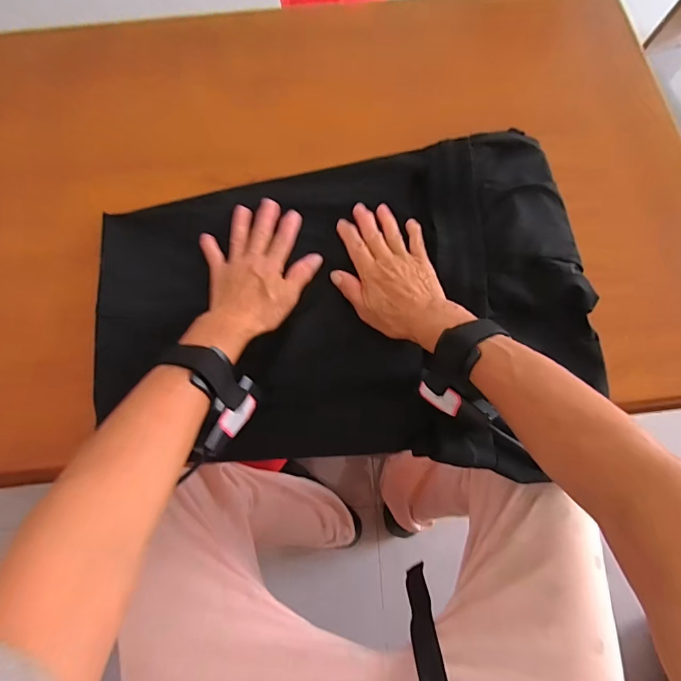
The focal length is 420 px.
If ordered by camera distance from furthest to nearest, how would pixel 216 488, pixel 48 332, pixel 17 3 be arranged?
pixel 17 3
pixel 48 332
pixel 216 488

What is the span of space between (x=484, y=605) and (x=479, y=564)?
3.2 centimetres

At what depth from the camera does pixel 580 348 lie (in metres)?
0.388

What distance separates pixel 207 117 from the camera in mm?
507

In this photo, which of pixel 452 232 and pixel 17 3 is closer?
pixel 452 232

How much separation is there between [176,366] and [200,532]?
213mm

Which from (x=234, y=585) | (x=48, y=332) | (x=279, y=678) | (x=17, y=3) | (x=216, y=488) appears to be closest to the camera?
(x=279, y=678)

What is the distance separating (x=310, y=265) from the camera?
1.384ft

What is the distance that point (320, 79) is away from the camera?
0.503 m

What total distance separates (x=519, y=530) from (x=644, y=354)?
0.209 metres

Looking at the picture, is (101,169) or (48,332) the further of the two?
(48,332)

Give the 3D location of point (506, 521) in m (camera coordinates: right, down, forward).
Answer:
(0.158, 0.171, 0.403)

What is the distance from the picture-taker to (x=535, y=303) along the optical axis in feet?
1.270

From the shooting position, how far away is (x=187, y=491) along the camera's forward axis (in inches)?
18.40

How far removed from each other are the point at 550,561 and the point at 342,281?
316mm

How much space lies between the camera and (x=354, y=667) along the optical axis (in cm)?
37.0

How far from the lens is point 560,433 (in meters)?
0.256

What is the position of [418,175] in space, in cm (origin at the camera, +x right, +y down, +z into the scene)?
(8.4, -17.9, 43.8)

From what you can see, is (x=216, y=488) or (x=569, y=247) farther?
(x=216, y=488)

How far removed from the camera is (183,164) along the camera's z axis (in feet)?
1.675

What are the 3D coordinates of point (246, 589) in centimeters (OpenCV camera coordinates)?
(-9.0, 23.8, 41.3)

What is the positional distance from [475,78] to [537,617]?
0.567m

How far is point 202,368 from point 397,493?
1.559 ft
